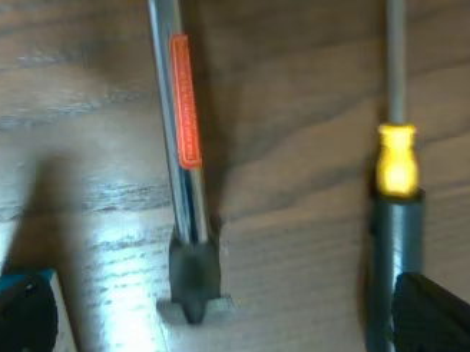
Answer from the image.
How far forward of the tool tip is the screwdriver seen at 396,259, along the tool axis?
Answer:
about 5.4 cm
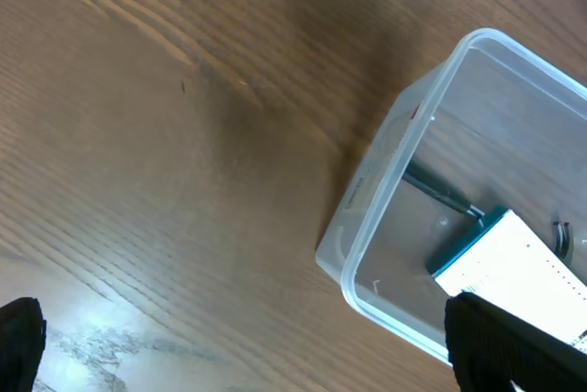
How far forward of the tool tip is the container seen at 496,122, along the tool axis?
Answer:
about 25.7 cm
